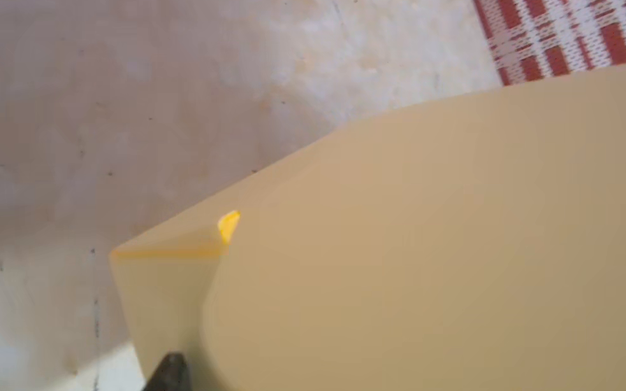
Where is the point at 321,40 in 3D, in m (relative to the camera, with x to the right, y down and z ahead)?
(0.006, -0.120, 0.347)

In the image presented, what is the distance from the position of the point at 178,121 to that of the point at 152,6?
0.07 m

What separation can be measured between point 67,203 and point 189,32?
0.400 ft

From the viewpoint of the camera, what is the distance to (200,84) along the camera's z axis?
0.25 metres

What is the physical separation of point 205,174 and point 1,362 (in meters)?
0.12

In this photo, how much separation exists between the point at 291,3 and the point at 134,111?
0.556ft

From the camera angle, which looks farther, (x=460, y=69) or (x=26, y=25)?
(x=460, y=69)

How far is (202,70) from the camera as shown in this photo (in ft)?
0.83

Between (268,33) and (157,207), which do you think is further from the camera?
(268,33)

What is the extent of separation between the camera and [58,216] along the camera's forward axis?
18.4cm

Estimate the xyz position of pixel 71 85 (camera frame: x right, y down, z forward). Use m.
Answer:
(-0.119, -0.050, 0.195)

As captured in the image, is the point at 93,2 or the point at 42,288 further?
the point at 93,2

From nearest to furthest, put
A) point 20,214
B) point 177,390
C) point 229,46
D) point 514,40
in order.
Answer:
point 177,390
point 20,214
point 229,46
point 514,40

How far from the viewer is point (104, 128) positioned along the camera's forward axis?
0.20m

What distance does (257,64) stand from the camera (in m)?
0.29

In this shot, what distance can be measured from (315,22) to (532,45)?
17.81 inches

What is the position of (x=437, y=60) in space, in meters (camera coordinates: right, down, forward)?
(0.140, -0.146, 0.495)

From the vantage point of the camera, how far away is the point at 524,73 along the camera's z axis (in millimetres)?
674

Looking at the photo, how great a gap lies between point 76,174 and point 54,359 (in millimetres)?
73

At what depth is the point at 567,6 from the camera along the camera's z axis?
617 millimetres

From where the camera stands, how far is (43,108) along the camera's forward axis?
0.606ft

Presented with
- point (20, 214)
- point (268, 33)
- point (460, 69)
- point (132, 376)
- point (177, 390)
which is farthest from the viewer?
point (460, 69)

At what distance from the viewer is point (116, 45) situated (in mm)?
215
